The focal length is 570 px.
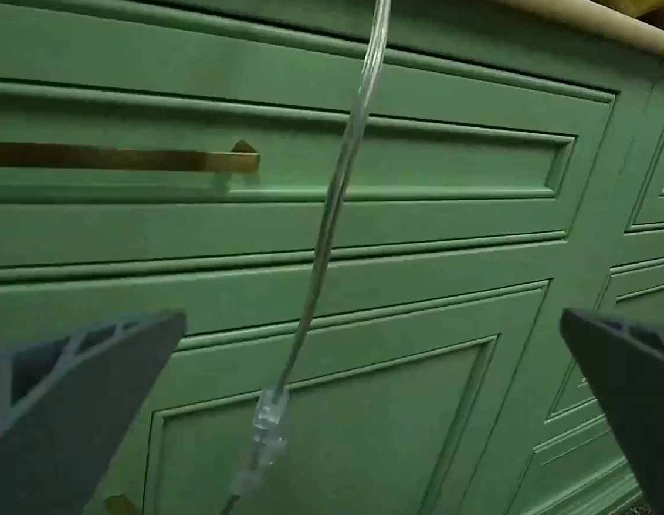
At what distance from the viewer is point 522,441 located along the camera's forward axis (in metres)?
0.653

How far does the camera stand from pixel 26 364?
8.7 cm

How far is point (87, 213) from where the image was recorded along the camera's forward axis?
0.267 metres

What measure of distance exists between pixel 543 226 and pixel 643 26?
7.08 inches

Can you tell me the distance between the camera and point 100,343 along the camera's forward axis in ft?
0.313

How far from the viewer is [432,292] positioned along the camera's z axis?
1.416 ft

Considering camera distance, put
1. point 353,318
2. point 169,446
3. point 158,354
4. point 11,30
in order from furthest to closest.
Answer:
point 353,318 → point 169,446 → point 11,30 → point 158,354

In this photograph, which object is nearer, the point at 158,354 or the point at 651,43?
the point at 158,354

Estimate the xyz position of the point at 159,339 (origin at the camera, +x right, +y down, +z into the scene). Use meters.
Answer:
(-0.032, 0.016, 0.109)

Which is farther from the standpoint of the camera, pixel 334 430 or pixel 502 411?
pixel 502 411

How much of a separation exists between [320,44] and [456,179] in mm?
158

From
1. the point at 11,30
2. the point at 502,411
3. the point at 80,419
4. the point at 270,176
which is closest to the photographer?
the point at 80,419

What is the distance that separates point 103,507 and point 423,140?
1.007 feet

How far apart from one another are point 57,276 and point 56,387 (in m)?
0.214

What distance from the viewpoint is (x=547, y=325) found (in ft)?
1.830

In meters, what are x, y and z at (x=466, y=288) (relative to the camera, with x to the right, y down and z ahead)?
(0.106, 0.027, 0.452)

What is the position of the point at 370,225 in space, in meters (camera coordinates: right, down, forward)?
(0.025, -0.018, 0.366)

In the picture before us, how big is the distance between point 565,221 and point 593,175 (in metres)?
0.048

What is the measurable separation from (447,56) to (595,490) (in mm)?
844

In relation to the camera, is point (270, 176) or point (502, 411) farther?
point (502, 411)

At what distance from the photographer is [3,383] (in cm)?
8.1

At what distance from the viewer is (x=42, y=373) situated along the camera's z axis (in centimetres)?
9.0

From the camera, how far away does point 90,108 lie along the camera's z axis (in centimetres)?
24.4
